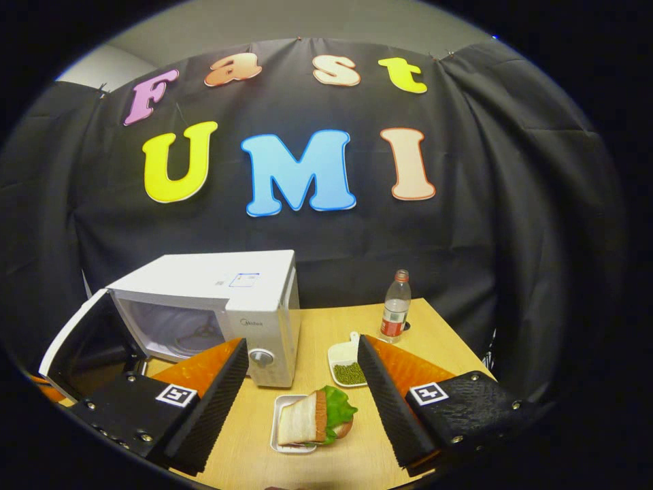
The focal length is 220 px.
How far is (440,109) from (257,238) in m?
0.932

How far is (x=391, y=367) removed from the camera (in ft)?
0.325

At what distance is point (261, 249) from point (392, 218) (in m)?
0.430

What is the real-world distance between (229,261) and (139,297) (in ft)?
0.799

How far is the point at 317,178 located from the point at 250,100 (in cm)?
41.8

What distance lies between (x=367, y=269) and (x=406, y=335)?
27.1 centimetres

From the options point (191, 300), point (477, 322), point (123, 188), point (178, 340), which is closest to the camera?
point (191, 300)

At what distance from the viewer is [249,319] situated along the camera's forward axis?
0.283 m

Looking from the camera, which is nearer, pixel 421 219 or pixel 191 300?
pixel 191 300

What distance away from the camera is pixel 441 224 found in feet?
2.265

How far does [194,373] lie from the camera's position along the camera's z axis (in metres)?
0.078

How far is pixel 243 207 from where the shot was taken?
63.0cm

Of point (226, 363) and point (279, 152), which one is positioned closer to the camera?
point (226, 363)

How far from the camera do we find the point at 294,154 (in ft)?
2.036

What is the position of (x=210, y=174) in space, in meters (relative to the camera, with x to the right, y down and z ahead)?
(-0.367, -0.263, 0.596)

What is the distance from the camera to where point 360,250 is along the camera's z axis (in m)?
0.680

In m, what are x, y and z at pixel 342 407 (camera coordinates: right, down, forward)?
(0.033, 0.263, 0.229)

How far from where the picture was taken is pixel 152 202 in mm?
570

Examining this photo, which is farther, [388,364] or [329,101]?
[329,101]

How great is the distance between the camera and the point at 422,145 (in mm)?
652

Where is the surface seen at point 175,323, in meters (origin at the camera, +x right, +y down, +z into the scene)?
(-0.404, 0.244, 0.448)

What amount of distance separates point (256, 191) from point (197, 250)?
29.7 cm

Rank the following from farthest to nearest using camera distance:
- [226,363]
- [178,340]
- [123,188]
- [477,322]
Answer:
[477,322] → [123,188] → [178,340] → [226,363]
